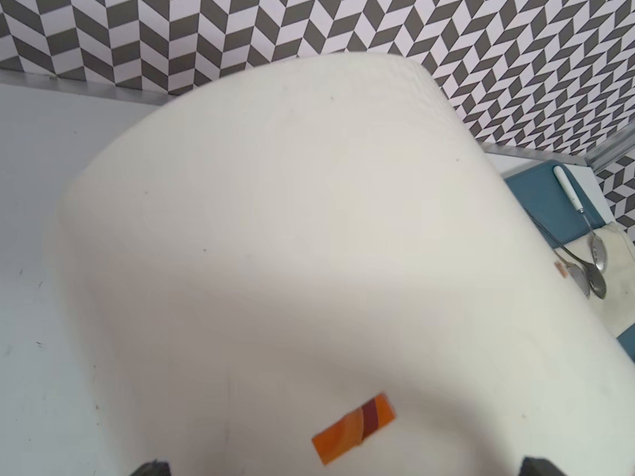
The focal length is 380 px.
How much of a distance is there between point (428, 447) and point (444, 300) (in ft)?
0.13

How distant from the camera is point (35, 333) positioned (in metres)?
0.28

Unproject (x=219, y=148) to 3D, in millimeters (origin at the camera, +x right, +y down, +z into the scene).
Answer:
(-33, -28, 129)

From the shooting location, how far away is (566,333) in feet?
0.43

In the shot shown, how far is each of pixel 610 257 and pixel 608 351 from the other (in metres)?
0.53

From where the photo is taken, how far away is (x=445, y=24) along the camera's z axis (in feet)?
1.40

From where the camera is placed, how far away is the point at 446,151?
0.15m

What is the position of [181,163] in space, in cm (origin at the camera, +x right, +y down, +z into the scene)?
(-4.5, -2.3, 12.7)

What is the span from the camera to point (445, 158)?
151 millimetres

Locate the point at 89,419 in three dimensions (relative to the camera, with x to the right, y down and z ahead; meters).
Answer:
(-0.164, 0.123, 0.268)

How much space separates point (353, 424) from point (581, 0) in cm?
52.6

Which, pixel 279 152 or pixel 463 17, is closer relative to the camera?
pixel 279 152

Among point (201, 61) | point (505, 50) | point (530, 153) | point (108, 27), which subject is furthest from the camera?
point (530, 153)

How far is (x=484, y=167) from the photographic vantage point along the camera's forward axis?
16.4 centimetres

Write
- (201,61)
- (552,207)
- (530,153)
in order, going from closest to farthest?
(201,61) → (552,207) → (530,153)

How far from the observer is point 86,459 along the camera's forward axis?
25.9cm

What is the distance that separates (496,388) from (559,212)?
590 mm

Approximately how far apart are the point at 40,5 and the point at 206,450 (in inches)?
15.36

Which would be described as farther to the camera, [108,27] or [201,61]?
[201,61]

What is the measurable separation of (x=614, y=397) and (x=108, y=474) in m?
0.30

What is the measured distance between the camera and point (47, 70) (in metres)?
0.38

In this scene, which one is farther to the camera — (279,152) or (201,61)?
(201,61)

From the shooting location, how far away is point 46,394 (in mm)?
264
